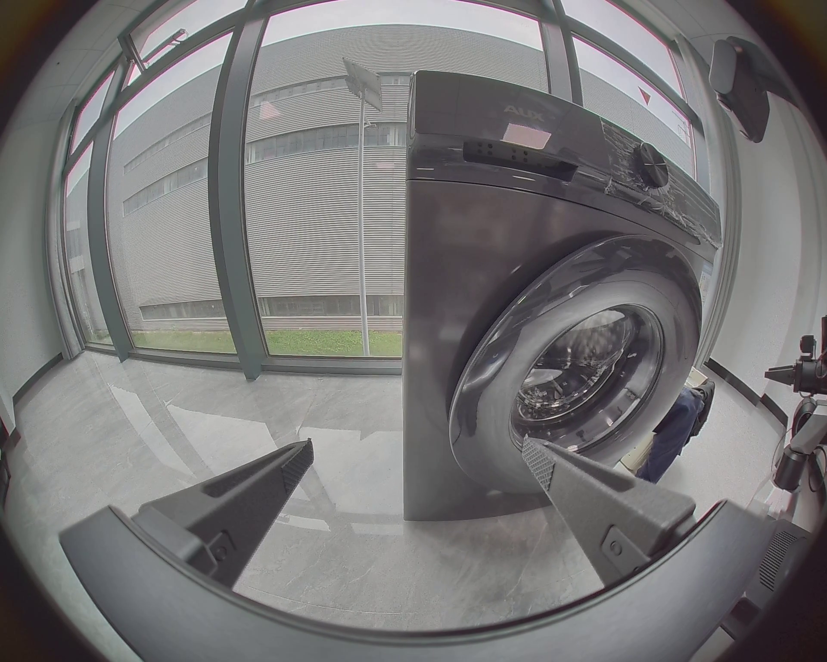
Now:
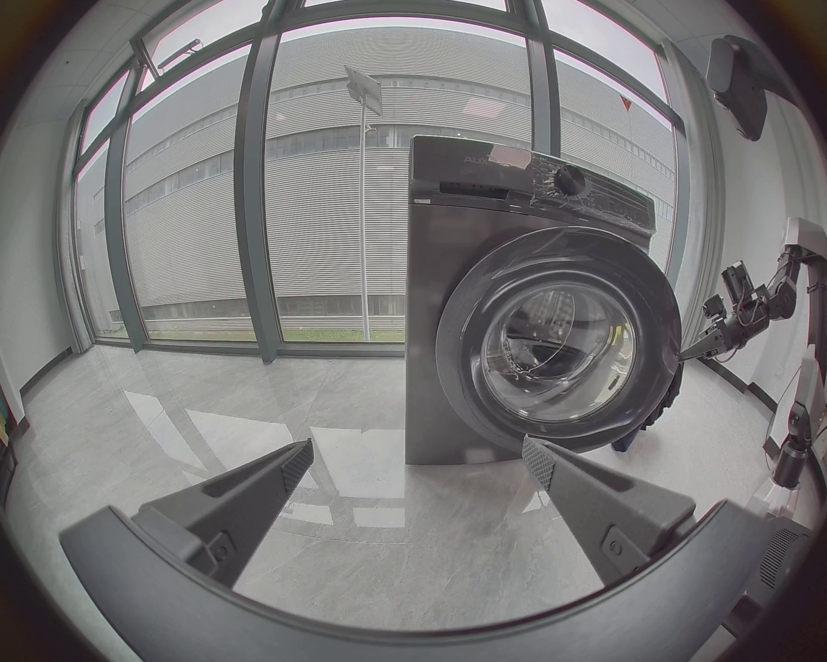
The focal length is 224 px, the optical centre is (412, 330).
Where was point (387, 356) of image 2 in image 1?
[384, 374]
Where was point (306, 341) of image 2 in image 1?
[294, 354]
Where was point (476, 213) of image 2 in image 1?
[523, 200]
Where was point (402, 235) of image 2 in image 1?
[401, 230]
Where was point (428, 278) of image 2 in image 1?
[439, 310]
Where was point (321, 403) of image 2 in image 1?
[307, 433]
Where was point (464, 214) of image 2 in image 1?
[504, 202]
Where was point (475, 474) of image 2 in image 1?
[487, 529]
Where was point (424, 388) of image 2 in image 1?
[428, 455]
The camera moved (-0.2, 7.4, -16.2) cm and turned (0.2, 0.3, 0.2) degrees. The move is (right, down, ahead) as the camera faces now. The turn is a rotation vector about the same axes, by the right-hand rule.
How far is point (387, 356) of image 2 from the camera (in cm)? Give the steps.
Match in image 1: (384, 374)
Lens distortion: small
Without the rotation = (384, 374) rotated by (-0.2, -0.3, -0.2) degrees = (383, 375)
Parallax in y = 375 - 356 = 19 px
Pixels from centre = 375 - 330 = 45 px
Depth = (focal length * move down - pixels from centre * move ahead) / parallax = (224 * 7.4 - 45 * (-16.2)) / 19 = (1657.6 - (-729)) / 19 = 2386.6 / 19 = 125.6 cm
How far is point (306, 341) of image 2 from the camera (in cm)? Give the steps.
Match in image 1: (294, 354)
Lens distortion: too large to triangulate
Depth: about 129.0 cm
